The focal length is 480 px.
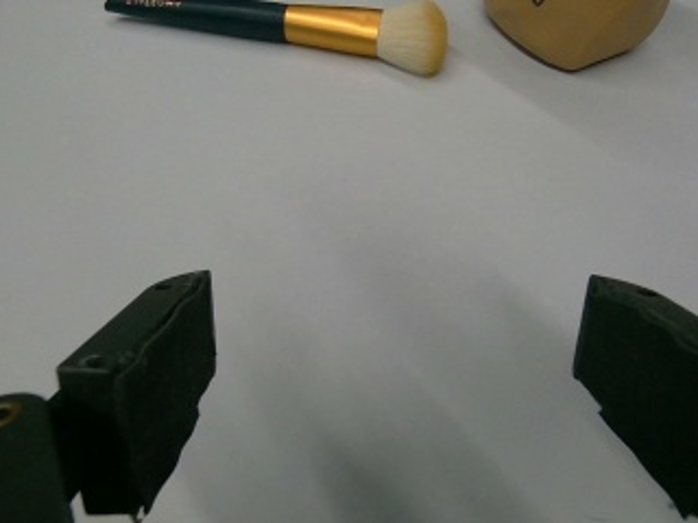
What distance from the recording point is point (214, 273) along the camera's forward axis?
16.1 centimetres

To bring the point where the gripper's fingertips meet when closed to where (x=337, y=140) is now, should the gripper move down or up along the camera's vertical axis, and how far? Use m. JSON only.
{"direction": "up", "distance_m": 0.056}

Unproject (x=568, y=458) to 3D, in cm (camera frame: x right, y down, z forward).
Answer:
(5.8, 5.3, 12.6)

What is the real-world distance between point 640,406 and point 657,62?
0.706 ft

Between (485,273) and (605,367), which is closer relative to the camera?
(605,367)

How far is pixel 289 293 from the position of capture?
15.6cm

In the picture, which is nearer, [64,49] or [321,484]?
[321,484]

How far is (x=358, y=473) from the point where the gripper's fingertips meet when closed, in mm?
52

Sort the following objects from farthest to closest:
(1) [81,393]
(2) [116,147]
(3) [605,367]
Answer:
(2) [116,147] → (3) [605,367] → (1) [81,393]

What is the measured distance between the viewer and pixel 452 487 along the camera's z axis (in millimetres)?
122

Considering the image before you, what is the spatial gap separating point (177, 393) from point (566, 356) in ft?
0.373

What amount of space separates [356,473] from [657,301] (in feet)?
0.273

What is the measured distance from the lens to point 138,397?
64mm

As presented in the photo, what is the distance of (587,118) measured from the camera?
7.99 inches

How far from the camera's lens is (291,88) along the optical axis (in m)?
0.215

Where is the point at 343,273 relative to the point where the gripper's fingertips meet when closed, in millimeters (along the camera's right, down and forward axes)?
(-10, -2, 47)

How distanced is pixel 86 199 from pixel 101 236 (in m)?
0.021

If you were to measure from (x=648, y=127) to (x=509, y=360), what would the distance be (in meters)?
0.132

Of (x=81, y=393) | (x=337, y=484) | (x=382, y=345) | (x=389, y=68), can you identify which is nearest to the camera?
(x=81, y=393)

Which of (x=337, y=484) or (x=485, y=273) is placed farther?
(x=485, y=273)

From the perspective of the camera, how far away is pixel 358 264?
161mm

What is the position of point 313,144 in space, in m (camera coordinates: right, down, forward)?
(-0.015, -0.048, 0.195)

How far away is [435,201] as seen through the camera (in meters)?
0.177

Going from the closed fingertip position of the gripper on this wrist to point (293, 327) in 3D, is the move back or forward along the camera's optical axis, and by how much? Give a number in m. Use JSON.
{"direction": "forward", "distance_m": 0.036}

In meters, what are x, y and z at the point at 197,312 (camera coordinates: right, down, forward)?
(-0.027, 0.009, 0.085)

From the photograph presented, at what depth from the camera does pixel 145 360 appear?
6.6 centimetres
